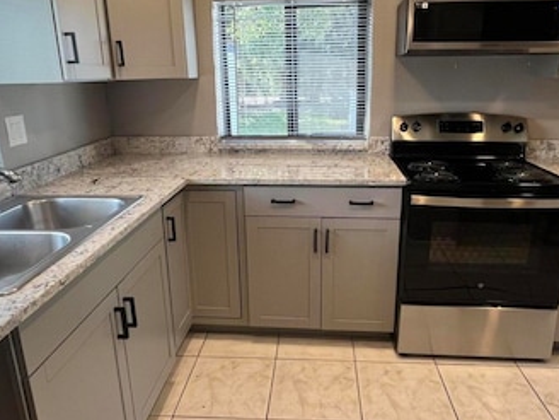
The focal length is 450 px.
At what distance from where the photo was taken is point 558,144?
2578 mm

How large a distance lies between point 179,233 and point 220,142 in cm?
82

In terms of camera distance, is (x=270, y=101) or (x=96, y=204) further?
(x=270, y=101)

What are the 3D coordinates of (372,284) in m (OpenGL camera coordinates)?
(0.49, -0.38, -2.35)

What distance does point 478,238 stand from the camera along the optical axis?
7.01 ft

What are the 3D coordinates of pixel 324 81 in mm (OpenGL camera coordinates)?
(285, 797, -2709)

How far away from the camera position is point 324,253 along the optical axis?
2328 mm

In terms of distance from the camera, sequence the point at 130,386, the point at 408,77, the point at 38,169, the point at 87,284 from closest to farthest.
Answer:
the point at 87,284 → the point at 130,386 → the point at 38,169 → the point at 408,77

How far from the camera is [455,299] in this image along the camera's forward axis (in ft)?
7.34

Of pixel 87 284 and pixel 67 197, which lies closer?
pixel 87 284

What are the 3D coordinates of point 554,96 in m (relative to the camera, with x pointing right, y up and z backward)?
(1.61, 0.67, -2.52)

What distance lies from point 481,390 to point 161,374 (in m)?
1.48

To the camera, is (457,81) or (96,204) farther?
(457,81)

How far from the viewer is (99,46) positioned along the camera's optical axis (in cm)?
207

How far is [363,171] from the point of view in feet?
7.56

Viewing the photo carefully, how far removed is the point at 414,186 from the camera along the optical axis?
2120mm

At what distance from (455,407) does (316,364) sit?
68cm

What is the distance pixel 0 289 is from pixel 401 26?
7.30 feet

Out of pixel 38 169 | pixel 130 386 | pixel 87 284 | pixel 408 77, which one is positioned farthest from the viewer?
pixel 408 77

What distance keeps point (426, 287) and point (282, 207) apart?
832 millimetres

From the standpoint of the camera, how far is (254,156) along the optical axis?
9.17 ft

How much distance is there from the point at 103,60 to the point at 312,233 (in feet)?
4.27

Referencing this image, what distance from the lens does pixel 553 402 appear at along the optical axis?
2020 mm
